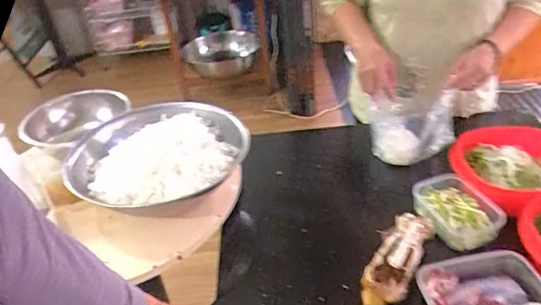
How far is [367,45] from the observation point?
39.43 inches

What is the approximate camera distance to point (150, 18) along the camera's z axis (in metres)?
2.539

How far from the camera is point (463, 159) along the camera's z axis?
938 mm

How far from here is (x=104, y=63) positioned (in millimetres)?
2571

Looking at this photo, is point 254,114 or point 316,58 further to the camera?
point 254,114

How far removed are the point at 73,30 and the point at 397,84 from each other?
224.0cm

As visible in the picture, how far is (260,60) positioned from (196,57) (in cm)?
35.1

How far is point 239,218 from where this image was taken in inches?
46.21

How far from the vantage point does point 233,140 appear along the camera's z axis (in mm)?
990

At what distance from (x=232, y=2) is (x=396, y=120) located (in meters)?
1.867

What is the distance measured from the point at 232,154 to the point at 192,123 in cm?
12.3

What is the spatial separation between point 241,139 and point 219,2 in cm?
199.3

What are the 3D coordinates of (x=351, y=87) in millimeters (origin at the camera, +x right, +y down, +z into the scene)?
(213, -171, 1187)

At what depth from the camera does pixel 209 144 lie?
94.1cm

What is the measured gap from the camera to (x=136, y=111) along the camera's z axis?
1.062 meters

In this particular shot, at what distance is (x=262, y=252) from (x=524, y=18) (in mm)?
794

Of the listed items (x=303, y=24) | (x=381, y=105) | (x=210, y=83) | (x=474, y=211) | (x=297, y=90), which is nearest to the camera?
(x=474, y=211)

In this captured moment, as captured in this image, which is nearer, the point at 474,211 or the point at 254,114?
the point at 474,211

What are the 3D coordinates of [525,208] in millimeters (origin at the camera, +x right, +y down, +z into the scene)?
(447, 98, 796)

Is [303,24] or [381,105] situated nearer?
[381,105]

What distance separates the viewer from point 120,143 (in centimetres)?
97.3

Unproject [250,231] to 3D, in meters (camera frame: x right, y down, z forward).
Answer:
(-0.053, 0.205, 1.177)

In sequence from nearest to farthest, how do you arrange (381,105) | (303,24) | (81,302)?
(81,302), (381,105), (303,24)
